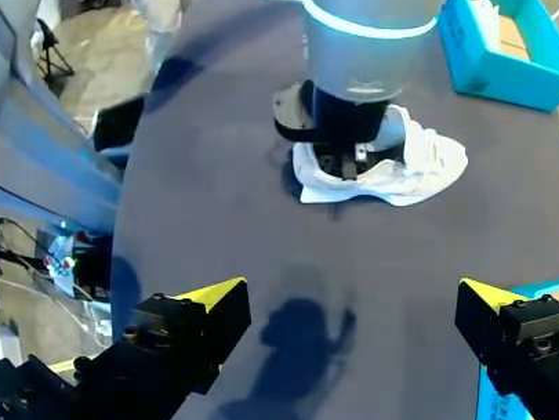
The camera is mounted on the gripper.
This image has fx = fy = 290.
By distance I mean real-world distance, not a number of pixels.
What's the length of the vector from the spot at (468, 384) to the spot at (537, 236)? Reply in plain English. Straight line: 31.6 cm.
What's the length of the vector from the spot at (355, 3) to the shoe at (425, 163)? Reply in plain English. Straight line: 29.6 cm.
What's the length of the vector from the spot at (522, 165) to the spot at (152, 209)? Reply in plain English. Straight line: 71.8 cm.
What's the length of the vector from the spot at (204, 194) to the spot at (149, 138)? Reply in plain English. Straight line: 17.2 cm.
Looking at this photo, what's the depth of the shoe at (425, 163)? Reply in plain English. Close to 37.1 cm.
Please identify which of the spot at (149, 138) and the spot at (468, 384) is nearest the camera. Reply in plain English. It's the spot at (468, 384).
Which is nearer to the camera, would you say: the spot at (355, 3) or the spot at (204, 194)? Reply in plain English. The spot at (355, 3) is closer to the camera.
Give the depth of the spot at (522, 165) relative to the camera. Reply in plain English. 43.0 cm or so.
